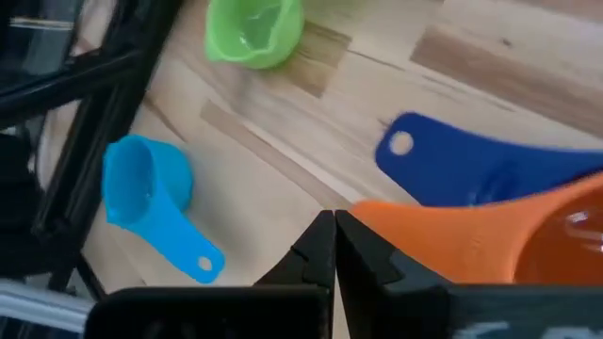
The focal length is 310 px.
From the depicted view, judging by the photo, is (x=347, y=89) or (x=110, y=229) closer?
(x=347, y=89)

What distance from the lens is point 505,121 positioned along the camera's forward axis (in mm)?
150

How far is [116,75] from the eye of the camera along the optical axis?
0.28 meters

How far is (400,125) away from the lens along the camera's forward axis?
0.17 metres

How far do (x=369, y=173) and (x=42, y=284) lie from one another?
34.7cm

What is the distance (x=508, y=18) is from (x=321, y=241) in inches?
6.09

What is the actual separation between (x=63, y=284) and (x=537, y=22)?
47.1cm

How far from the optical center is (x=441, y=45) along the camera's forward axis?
0.17m

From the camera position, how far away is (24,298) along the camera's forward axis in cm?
27.5

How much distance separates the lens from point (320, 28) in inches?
8.10

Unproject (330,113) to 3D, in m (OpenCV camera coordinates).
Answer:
(0.015, -0.037, 0.198)

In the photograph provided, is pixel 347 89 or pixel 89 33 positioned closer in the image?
pixel 347 89

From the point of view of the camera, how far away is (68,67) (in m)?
0.25

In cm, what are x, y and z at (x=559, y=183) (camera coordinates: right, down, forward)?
(11.4, 0.6, 13.7)

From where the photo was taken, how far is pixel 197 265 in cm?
20.7

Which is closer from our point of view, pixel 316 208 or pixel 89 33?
pixel 316 208

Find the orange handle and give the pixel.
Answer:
(443, 236)

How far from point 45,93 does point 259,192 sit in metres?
0.19
